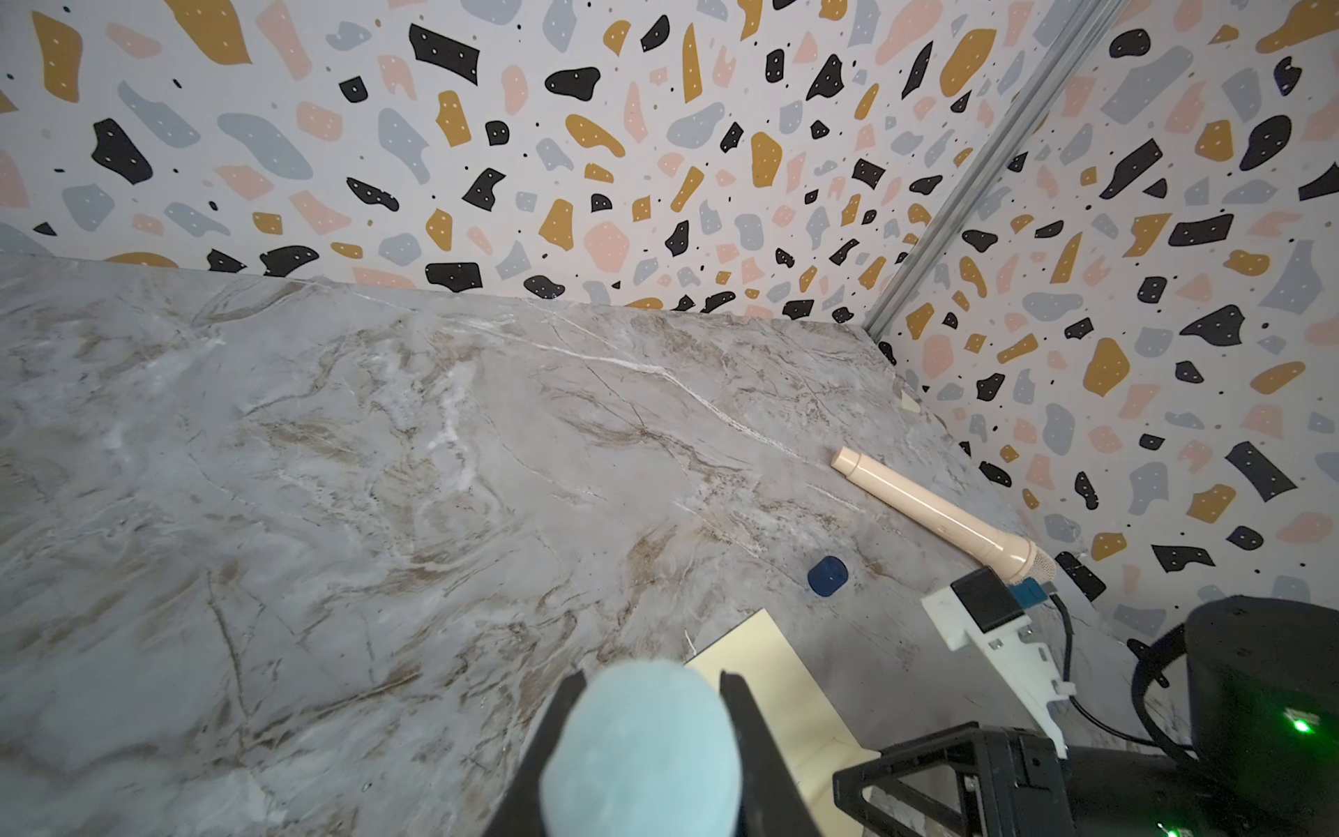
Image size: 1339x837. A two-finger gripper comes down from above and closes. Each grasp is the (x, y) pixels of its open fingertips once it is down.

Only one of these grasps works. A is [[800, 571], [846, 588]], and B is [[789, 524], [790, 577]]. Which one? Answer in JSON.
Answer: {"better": "A", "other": "misses"}

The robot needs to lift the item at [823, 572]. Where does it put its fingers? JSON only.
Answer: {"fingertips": [[805, 558], [842, 603]]}

